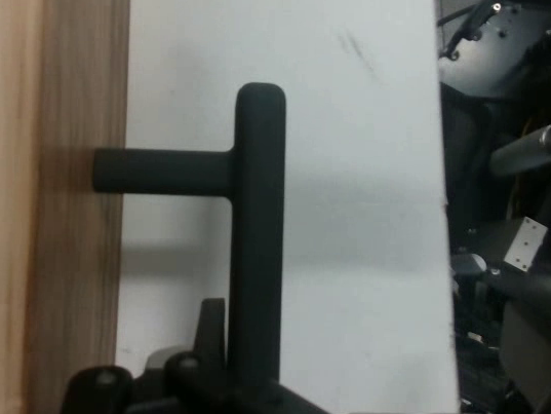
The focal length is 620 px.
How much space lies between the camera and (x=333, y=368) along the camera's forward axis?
252 mm

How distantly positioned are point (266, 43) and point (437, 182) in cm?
9.3

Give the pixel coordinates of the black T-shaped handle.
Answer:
(259, 226)

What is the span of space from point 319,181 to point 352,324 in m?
0.060

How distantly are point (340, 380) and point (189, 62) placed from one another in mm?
144

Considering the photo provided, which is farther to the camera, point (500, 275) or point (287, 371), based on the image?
point (500, 275)

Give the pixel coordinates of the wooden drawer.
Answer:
[23, 204]

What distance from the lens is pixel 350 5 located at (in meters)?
0.266

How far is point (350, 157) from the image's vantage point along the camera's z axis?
0.260m

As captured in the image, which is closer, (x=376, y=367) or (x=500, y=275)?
(x=376, y=367)

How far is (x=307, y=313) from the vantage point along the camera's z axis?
0.830 ft

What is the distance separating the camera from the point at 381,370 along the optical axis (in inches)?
9.99

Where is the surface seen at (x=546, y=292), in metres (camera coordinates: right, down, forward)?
(0.317, 0.100, 0.742)

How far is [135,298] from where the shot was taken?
0.250m

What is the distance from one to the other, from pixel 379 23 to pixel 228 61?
6.6 cm

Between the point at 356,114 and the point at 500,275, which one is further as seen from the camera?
the point at 500,275

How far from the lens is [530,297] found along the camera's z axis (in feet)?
2.438

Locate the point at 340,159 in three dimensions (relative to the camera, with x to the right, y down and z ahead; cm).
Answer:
(2.7, -2.0, 26.0)

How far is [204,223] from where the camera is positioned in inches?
10.05
